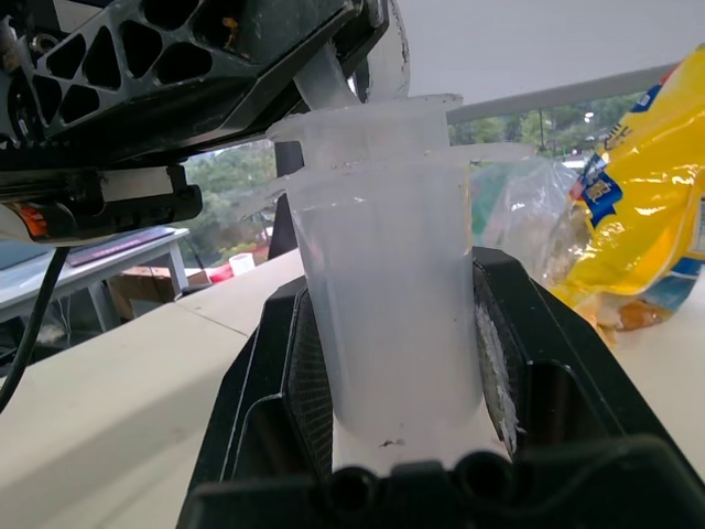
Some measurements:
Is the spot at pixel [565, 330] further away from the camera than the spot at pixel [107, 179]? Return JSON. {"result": false}
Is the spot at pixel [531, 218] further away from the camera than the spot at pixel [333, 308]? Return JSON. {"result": true}
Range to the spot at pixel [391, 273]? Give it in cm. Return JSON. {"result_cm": 7.6}
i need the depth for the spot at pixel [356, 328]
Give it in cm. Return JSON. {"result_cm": 8.0}
